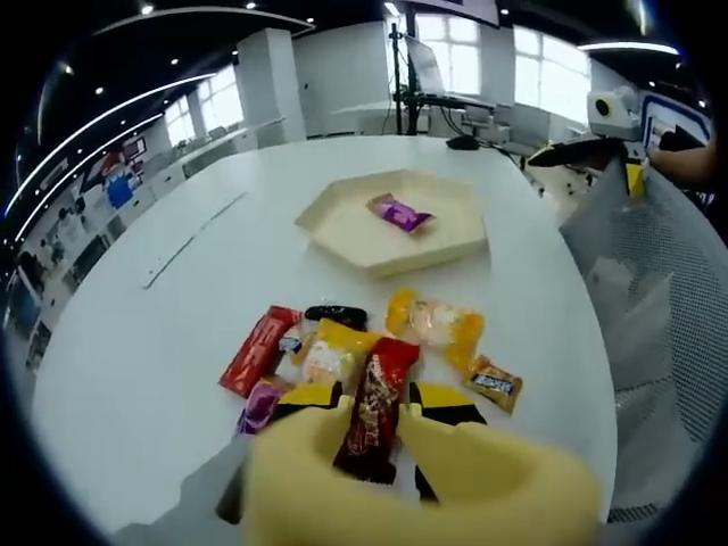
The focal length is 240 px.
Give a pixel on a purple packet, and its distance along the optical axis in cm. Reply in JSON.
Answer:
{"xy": [262, 402], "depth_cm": 12.0}

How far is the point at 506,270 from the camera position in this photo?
0.21 m

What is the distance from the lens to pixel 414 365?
0.15 meters

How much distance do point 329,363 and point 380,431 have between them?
5.2cm

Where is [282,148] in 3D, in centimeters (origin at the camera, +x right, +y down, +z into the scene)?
(-33.0, -46.3, 72.9)

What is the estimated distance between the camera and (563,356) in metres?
0.14

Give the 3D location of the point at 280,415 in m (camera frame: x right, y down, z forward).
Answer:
(-0.034, 0.050, 0.072)

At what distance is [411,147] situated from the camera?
554 mm

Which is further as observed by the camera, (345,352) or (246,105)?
(246,105)

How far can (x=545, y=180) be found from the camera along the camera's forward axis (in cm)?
228.1

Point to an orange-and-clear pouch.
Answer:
(435, 324)

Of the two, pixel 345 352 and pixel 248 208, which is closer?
pixel 345 352

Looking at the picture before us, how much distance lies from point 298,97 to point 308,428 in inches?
184.50

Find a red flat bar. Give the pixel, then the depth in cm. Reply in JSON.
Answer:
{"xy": [259, 349], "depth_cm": 15.7}

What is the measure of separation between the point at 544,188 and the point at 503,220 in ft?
8.43

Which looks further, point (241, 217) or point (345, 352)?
point (241, 217)

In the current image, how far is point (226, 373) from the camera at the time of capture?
140mm

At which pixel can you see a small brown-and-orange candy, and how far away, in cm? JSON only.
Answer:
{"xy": [495, 386], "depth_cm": 12.8}

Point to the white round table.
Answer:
(171, 341)

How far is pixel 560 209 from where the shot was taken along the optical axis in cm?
175.3

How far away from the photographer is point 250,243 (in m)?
0.28

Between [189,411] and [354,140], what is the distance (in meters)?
0.76
